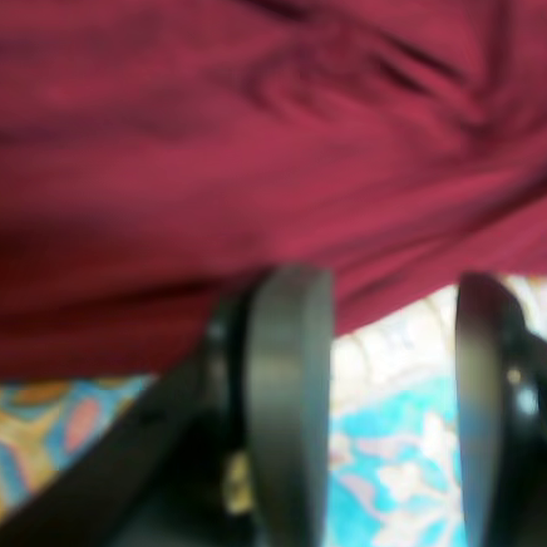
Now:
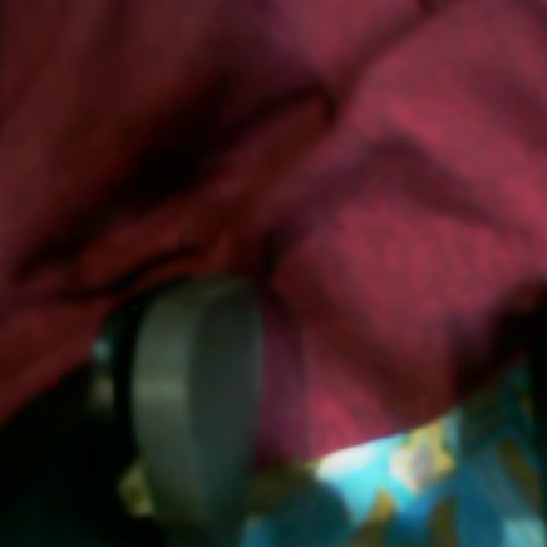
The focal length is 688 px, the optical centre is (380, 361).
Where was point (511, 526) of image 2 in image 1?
out of view
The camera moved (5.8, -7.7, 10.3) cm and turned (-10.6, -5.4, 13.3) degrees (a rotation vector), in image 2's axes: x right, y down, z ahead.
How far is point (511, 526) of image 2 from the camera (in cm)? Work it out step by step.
In image 1: out of view, so can't triangulate
Depth by eye ≈ 13.3 cm
